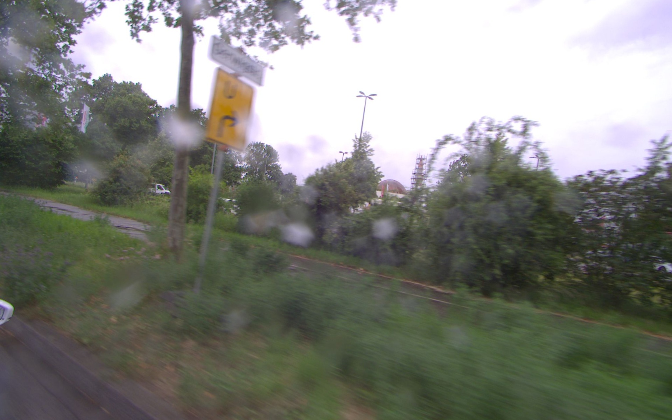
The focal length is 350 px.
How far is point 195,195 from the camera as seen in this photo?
16.6 meters

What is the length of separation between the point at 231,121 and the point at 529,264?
7.45m

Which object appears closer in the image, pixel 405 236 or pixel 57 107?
pixel 405 236

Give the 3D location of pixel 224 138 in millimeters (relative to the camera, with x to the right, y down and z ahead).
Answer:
(-1197, -829, 3667)

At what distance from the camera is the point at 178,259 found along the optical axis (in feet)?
17.8

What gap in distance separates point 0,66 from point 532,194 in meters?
17.6

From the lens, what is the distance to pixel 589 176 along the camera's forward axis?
8222 millimetres

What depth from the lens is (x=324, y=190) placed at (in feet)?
40.3

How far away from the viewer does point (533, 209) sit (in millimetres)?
7157

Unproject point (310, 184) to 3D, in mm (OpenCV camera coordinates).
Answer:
(-963, -1201, 12366)

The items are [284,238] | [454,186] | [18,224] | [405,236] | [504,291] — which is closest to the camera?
[18,224]

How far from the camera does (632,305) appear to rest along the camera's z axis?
8.13 metres

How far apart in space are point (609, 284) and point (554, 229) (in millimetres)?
2457

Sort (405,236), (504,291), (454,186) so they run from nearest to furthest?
(504,291)
(454,186)
(405,236)

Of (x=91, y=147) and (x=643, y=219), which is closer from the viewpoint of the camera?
(x=643, y=219)

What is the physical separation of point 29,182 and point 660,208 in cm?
3806

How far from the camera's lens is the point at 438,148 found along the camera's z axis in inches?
311

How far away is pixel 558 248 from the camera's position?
361 inches

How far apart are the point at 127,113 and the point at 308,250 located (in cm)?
6723

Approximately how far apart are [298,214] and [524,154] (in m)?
7.50

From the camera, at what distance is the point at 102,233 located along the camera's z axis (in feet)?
28.4

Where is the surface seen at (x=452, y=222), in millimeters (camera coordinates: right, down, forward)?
(3002, 73, 9002)

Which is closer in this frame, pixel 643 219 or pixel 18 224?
pixel 18 224
